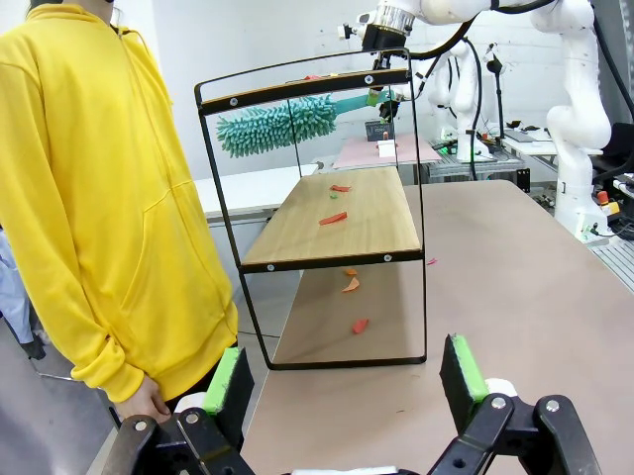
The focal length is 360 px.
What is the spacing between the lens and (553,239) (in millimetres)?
648

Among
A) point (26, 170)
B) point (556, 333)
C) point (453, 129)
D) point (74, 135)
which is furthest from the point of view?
point (453, 129)

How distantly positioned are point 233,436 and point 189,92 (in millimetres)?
2292

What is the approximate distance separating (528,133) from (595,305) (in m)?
2.238

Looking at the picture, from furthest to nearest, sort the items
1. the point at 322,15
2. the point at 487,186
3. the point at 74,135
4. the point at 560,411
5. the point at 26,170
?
1. the point at 322,15
2. the point at 487,186
3. the point at 74,135
4. the point at 26,170
5. the point at 560,411

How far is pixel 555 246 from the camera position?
623 mm

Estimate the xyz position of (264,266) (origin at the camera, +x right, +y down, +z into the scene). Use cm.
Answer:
(-6.7, 1.3, 39.8)

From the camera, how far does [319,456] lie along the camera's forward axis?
32.6 centimetres

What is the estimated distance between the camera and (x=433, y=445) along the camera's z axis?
31.5 centimetres

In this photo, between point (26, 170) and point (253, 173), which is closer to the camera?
point (26, 170)

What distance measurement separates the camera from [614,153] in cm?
215.1

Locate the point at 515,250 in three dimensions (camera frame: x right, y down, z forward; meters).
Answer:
(0.377, -0.009, 0.638)

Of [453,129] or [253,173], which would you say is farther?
[453,129]

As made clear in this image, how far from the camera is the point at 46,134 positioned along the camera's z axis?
0.332 metres

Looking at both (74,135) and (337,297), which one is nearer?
(74,135)

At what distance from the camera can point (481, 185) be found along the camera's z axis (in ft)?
3.363

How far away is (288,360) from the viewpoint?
0.471 meters

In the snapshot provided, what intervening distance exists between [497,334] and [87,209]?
0.583 metres

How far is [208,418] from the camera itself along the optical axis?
95mm

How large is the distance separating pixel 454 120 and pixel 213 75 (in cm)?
180.7

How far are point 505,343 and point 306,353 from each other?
0.891 feet

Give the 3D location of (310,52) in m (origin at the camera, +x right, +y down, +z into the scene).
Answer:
(-0.136, -1.945, 3.055)

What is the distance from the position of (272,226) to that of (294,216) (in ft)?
0.134
